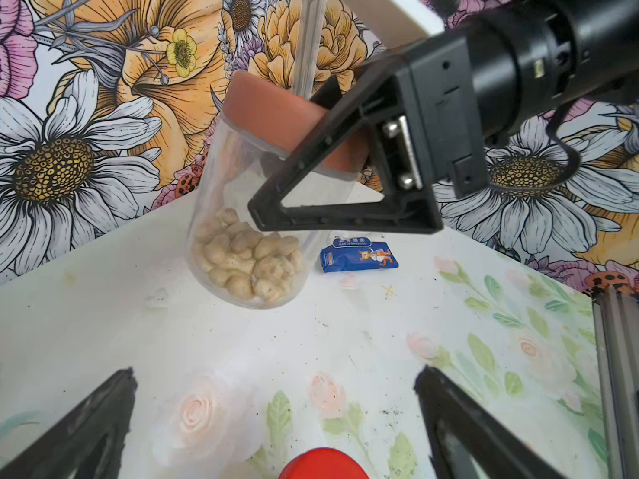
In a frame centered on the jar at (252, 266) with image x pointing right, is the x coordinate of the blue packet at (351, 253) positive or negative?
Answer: positive
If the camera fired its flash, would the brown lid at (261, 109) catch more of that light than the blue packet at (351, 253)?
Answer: yes
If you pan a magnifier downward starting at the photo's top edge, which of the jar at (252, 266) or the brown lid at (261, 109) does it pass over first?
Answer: the brown lid
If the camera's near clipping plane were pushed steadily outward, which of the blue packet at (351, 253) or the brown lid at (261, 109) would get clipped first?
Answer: the brown lid
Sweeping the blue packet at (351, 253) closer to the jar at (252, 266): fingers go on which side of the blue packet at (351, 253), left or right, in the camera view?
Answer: right
